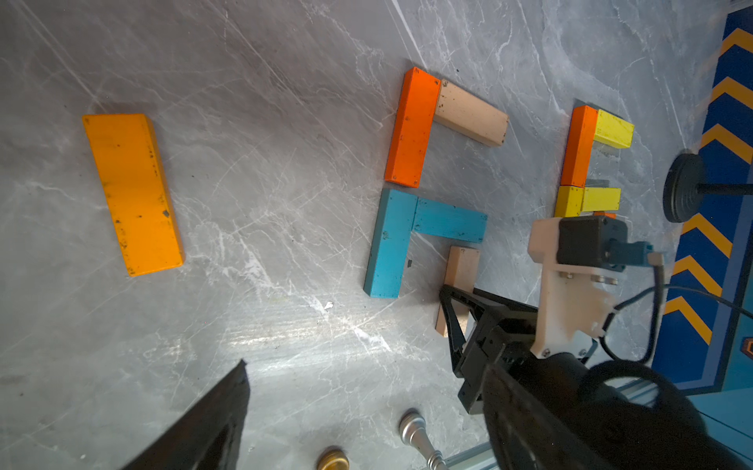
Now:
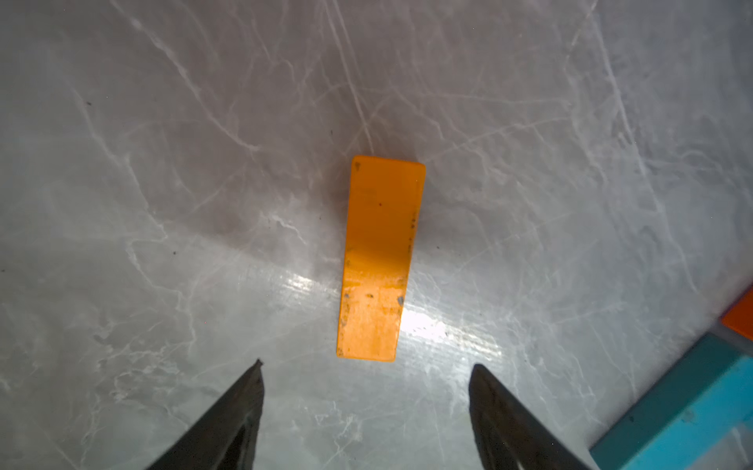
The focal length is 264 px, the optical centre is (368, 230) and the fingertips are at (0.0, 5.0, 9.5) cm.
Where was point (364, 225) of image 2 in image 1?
[111, 163]
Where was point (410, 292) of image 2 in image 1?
[184, 214]
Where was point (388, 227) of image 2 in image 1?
[132, 161]
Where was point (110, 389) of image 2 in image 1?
out of view
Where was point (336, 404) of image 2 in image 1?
[160, 333]
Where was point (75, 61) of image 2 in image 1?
out of view
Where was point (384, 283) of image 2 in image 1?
[146, 203]
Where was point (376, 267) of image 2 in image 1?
[134, 193]
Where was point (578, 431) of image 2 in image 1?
[350, 278]
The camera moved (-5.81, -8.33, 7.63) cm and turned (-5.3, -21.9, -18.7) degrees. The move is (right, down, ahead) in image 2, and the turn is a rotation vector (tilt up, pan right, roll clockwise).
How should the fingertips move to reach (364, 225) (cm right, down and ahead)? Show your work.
Match in image 1: (111, 163)
Lens distortion: small
With the camera's turn undone = (111, 163) rotated by (5.3, 21.9, 18.7) degrees = (283, 104)
Disparity in y = 104 - 225 = -121 px
Pixels from centre = 104 - 230 = -126 px
Depth = (focal length · move down - pixels from centre · move ahead) / disparity = (264 · (-8.33) - (-126) · 7.63) / (-121) = (-2199.12 - (-961.38)) / (-121) = -1237.74 / (-121) = 10.2 cm
Right of the camera = (x - centre x) · depth / focal length = (364 - 368) · 10.2 / 264 = -0.2 cm
Down from the camera = (y - centre y) · depth / focal length = (225 - 230) · 10.2 / 264 = -0.2 cm
From the fingertips = (right, down, depth) - fingertips = (-0.2, -0.2, 10.2) - (0.0, 5.0, 9.5) = (-0.2, -5.2, 0.7) cm
Between the fingers? no
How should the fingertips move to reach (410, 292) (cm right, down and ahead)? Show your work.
Match in image 1: (184, 214)
Lens distortion: small
With the camera's turn undone = (184, 214) rotated by (5.3, 21.9, 18.7) degrees = (320, 158)
Disparity in y = 158 - 292 = -134 px
Pixels from centre = 158 - 230 = -72 px
Depth = (focal length · move down - pixels from centre · move ahead) / disparity = (264 · (-8.33) - (-72) · 7.63) / (-134) = (-2199.12 - (-549.36)) / (-134) = -1649.76 / (-134) = 12.3 cm
Right of the camera ≈ 2.0 cm
Down from the camera ≈ 2.7 cm
From the fingertips = (right, down, depth) - fingertips = (2.0, 2.7, 12.3) - (0.0, 5.0, 9.5) = (2.0, -2.3, 2.8) cm
Between the fingers? no
